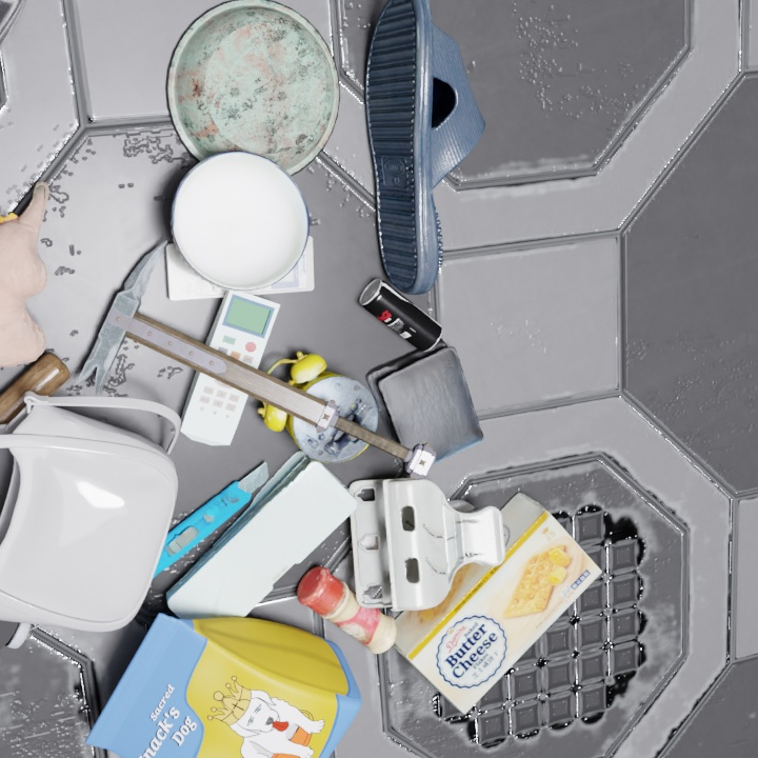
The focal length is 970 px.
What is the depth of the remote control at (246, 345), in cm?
88.2
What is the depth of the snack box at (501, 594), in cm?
99.3
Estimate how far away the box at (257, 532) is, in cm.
91.5
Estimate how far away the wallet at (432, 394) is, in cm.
94.6
